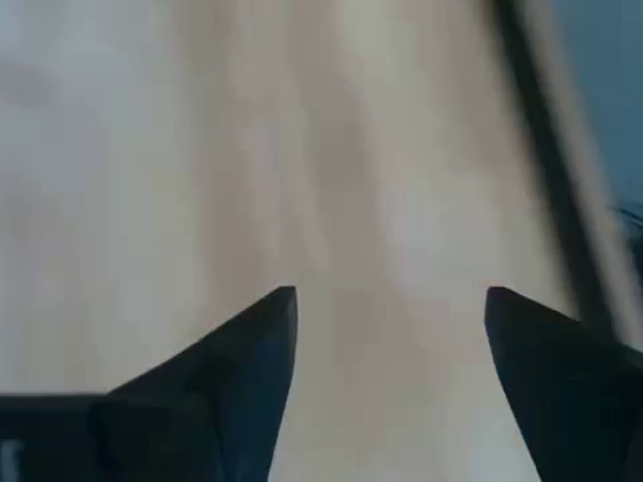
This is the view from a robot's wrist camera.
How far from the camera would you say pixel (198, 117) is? Pixel (198, 117) appears at a camera distance of 35.6 cm.
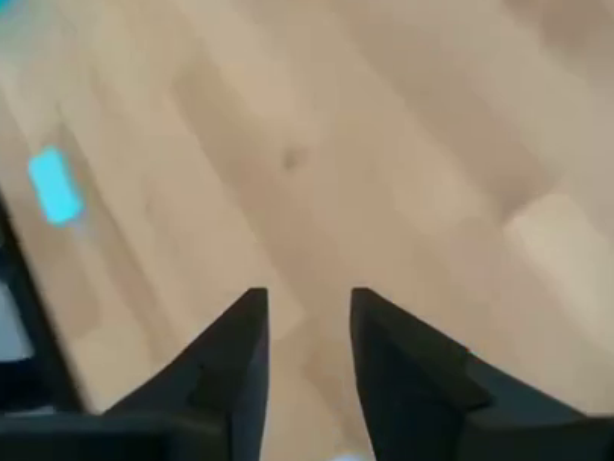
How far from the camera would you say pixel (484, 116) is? Pixel (484, 116) appears at a camera distance of 33.4 cm.
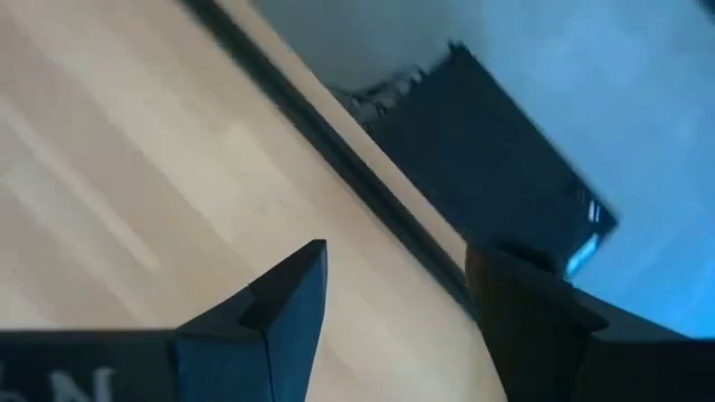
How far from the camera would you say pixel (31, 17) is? Pixel (31, 17) appears at a camera distance of 26.8 cm.
